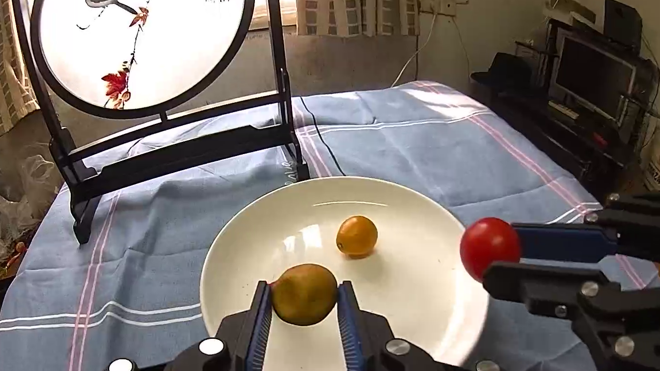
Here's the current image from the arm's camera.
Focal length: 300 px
**Would tapping the red tomato at <490, 240> from the left move it closer to the middle of the image?**
No.

**To crop away whatever lies beyond the red tomato at <490, 240>, on the side opposite the orange-yellow fruit at <357, 233>, which edge of the image would you trim, right or left?**
Right.

